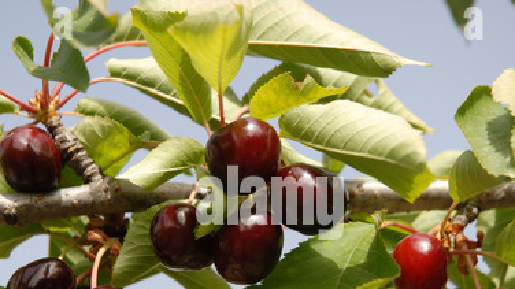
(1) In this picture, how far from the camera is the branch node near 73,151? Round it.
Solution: 13 in
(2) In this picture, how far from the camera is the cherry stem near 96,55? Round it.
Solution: 15 in
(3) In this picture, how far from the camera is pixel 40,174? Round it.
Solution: 13 in
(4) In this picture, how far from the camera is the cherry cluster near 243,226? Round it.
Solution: 11 in
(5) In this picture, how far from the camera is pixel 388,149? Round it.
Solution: 11 in
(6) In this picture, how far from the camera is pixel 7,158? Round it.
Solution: 13 in
